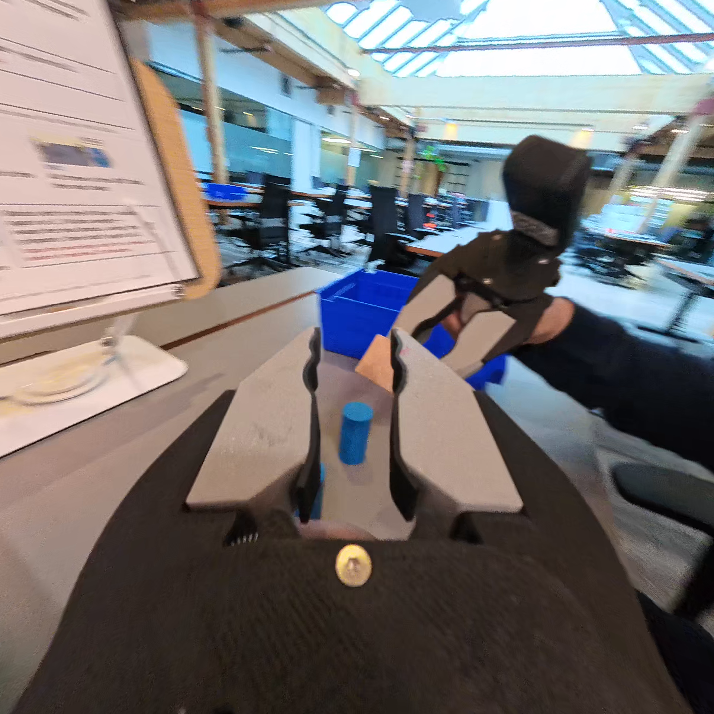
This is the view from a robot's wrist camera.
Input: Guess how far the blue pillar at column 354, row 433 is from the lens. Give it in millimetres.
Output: 286 mm
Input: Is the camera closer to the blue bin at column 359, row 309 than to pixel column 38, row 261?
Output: nope
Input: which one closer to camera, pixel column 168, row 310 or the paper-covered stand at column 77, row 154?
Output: the paper-covered stand at column 77, row 154
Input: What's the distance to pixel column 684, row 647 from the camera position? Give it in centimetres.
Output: 33.4 cm
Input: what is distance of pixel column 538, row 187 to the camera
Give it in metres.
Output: 0.166 m
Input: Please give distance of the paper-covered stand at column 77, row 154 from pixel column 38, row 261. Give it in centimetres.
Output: 10.1 cm
